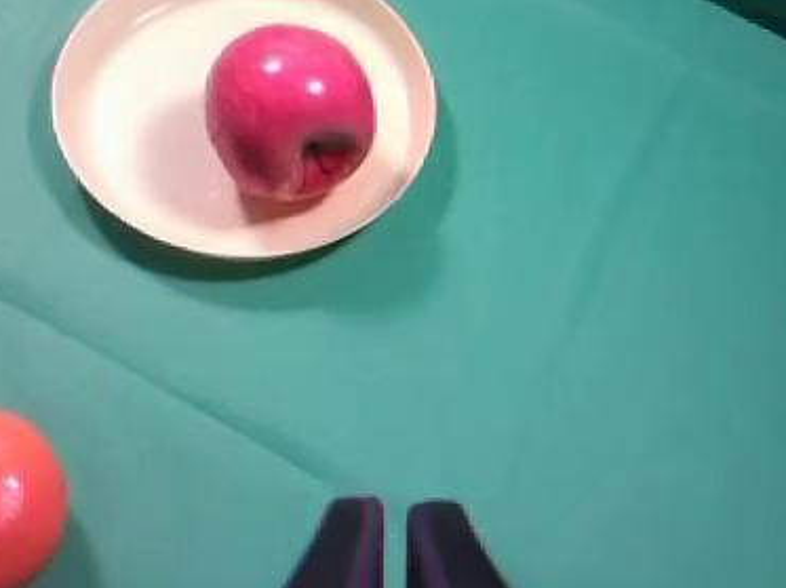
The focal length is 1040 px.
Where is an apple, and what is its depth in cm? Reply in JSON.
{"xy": [289, 110], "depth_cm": 43.3}
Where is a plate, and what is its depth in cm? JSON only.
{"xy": [140, 81], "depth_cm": 52.3}
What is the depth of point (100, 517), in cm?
42.7
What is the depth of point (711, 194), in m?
0.53
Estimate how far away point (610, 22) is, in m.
0.58
